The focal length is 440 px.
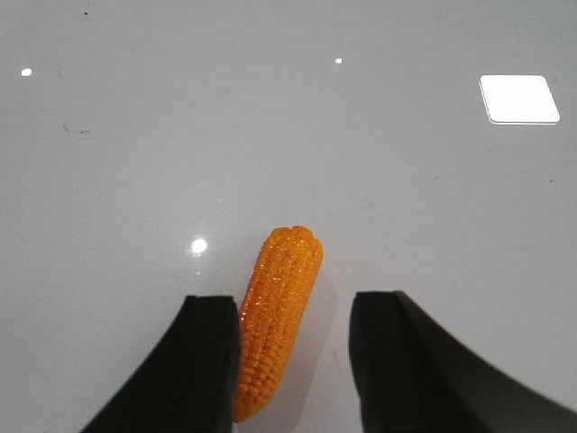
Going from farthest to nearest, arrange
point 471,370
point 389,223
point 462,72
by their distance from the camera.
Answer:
1. point 462,72
2. point 389,223
3. point 471,370

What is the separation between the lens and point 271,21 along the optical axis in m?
0.564

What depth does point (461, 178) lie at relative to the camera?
16.17 inches

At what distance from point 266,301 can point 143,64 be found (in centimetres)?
35.3

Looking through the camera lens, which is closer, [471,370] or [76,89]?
[471,370]

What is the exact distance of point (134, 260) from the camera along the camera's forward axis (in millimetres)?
372

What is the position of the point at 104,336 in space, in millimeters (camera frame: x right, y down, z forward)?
(-136, 97, 335)

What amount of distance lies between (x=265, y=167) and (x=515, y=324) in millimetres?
245

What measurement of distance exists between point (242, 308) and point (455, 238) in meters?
0.191

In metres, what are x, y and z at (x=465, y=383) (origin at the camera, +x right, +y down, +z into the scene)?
(0.031, 0.031, 0.078)

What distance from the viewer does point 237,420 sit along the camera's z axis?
0.280m

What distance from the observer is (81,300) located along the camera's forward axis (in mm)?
352

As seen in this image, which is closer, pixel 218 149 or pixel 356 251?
pixel 356 251

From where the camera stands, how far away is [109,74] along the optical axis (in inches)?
20.17

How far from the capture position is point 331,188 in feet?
1.342

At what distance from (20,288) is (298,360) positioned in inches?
9.06

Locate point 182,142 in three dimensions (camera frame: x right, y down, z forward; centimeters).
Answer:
(-10.4, -6.4, 44.8)

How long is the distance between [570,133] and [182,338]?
1.538 feet

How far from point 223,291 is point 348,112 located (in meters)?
0.232

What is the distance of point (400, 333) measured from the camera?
9.7cm

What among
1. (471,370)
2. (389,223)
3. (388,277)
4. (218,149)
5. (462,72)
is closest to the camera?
(471,370)

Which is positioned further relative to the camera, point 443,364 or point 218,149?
point 218,149

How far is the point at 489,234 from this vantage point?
376 millimetres
